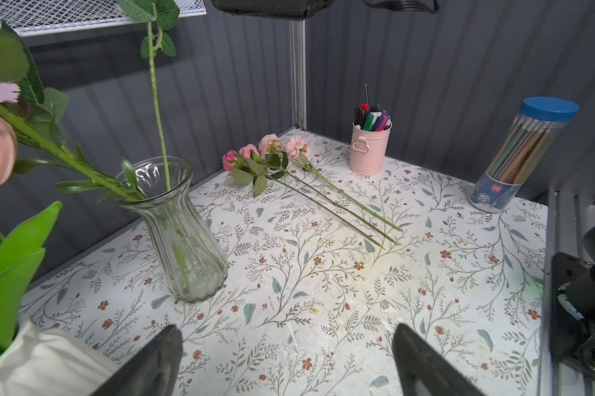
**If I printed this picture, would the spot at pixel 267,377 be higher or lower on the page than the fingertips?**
lower

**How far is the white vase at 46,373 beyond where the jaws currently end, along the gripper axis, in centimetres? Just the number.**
5.4

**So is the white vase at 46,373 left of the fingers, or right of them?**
left

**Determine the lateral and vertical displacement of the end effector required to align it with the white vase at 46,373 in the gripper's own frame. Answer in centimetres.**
20.9 left, 12.6 down

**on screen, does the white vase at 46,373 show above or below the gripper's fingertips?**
below

